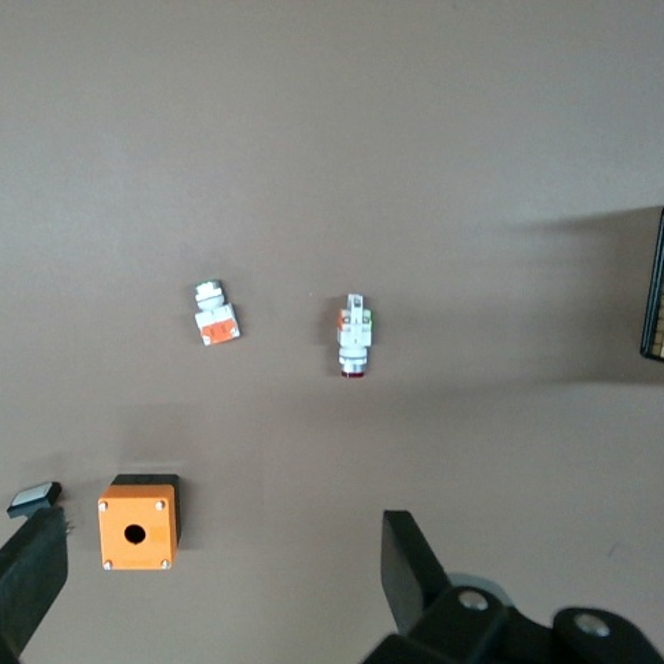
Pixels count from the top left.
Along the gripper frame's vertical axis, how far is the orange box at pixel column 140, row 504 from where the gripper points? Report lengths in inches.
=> 5 inches down
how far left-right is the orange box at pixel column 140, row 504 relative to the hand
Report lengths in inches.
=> 4 inches left
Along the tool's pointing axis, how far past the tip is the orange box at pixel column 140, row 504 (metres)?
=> roughly 0.36 metres
